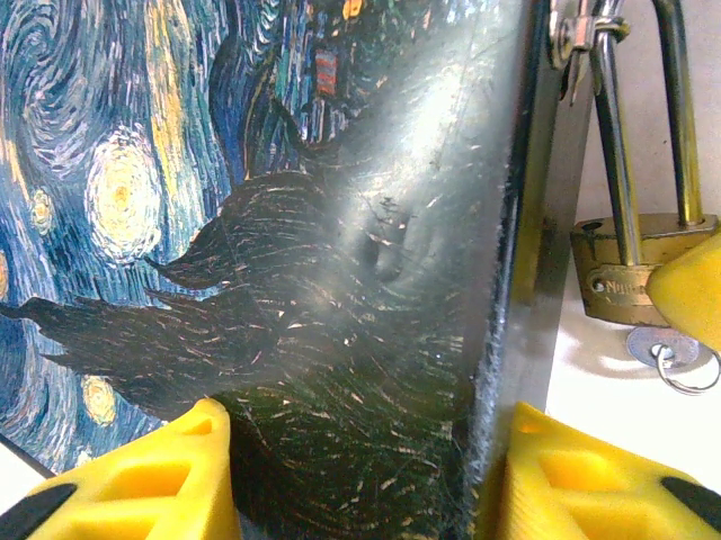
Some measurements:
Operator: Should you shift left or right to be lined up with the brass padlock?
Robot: right
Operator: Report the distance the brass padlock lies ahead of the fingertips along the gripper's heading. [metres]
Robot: 0.026 m
